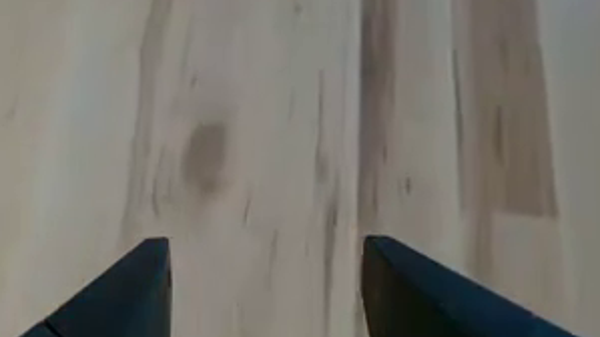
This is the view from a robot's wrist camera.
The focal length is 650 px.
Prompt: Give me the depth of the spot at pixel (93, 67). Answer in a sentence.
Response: It's about 27.1 centimetres away.

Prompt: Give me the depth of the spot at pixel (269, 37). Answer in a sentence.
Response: It's about 29.4 centimetres away.

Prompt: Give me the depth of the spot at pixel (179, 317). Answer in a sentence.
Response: It's about 24.4 centimetres away.

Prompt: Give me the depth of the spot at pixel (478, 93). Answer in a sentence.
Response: It's about 30.7 centimetres away.

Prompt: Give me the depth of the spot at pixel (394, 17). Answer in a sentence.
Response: It's about 31.2 centimetres away.

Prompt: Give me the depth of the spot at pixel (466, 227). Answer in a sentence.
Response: It's about 28.2 centimetres away.

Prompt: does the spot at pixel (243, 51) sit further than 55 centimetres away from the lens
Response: no

